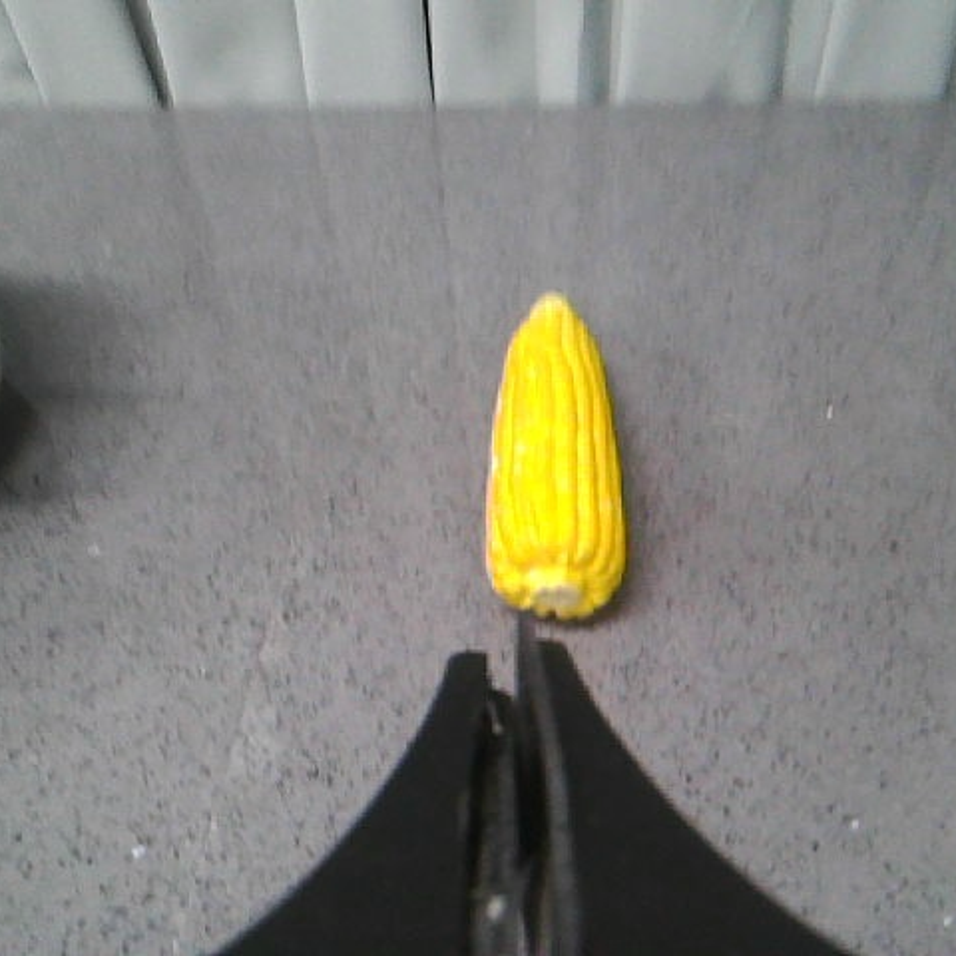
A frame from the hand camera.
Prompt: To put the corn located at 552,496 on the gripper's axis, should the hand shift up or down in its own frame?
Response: Go down.

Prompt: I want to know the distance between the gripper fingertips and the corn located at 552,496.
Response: It's 23.6 centimetres.

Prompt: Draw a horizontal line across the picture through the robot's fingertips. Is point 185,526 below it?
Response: No.

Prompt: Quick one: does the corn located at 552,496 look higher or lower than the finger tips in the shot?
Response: The corn located at 552,496 is higher in the shot.

